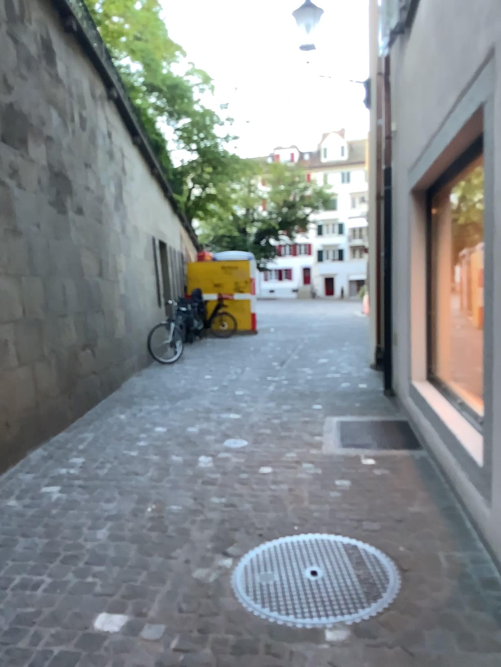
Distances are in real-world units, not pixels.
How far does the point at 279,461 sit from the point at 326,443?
1.78 ft

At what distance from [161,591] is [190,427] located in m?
2.49

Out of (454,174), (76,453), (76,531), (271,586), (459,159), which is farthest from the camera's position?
(76,453)

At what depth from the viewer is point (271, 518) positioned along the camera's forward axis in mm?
2977

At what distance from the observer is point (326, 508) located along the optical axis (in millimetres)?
3076

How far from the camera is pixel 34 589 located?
2.31m

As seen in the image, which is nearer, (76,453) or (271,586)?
(271,586)

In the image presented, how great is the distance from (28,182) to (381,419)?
360 cm

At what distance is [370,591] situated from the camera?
7.31 ft

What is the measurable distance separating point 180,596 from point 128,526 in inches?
28.5

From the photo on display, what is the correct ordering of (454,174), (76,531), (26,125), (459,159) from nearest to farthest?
(76,531), (459,159), (454,174), (26,125)

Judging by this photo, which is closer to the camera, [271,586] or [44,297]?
[271,586]

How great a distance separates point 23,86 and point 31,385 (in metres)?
2.39

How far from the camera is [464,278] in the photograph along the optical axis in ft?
11.9

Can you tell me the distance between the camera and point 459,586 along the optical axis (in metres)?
2.24

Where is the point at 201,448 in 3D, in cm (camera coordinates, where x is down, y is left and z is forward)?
(94, 37, 422)

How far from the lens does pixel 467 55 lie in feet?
8.78

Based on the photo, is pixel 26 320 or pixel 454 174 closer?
pixel 454 174

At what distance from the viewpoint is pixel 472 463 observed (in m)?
2.90

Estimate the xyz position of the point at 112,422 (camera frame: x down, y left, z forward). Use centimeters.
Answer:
(86, 123, 495)

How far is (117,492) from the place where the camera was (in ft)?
11.0

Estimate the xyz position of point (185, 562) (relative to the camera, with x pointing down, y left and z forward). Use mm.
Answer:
(1093, 296, 2537)

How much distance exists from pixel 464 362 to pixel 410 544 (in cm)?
144
